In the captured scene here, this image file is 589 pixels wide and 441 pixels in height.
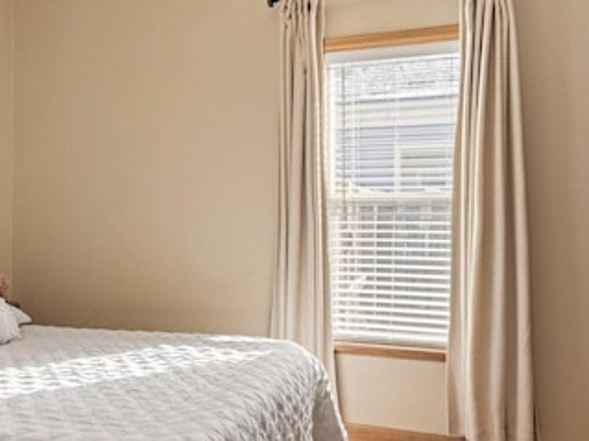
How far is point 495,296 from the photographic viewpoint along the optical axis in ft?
10.1

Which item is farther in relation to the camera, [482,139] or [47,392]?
[482,139]

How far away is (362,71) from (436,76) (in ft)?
1.19

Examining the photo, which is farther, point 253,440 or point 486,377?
point 486,377

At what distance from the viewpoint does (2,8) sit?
151 inches

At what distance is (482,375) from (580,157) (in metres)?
1.05

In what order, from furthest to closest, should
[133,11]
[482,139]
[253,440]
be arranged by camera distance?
[133,11] → [482,139] → [253,440]

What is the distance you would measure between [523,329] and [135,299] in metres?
1.99

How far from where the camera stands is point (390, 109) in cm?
345

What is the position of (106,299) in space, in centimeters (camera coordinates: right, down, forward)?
(-108, 46, 377)

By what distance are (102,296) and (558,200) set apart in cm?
241

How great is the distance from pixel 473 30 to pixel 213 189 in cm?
148

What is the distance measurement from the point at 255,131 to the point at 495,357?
1.58 m

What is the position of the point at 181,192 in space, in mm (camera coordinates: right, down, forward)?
(-623, -152, 3661)

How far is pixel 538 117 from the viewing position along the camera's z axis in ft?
10.4

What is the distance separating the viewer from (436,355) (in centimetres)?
332

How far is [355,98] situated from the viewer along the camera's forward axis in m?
3.50

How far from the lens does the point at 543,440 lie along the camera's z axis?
3208 millimetres

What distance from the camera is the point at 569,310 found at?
10.4ft

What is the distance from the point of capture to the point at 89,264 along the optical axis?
3801 mm

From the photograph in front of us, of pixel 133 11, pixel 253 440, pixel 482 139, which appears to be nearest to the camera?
pixel 253 440

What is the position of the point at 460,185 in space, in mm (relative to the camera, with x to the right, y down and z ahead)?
(747, -159, 3202)

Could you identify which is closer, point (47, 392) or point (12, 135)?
point (47, 392)
